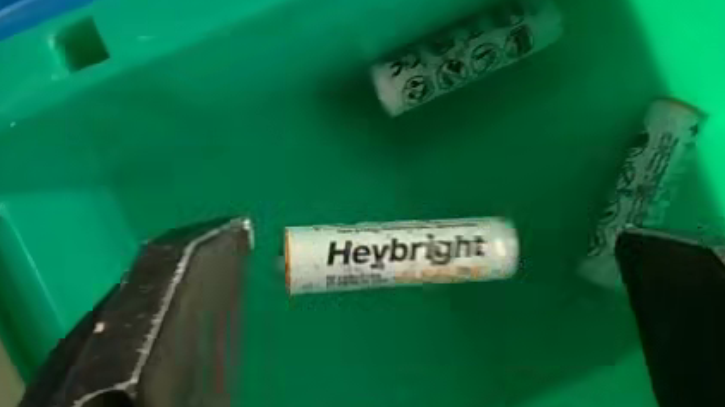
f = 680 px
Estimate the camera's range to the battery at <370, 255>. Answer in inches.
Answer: 5.5 in
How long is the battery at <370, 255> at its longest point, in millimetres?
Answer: 48 mm
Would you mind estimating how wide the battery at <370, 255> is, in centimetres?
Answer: 1.3 cm
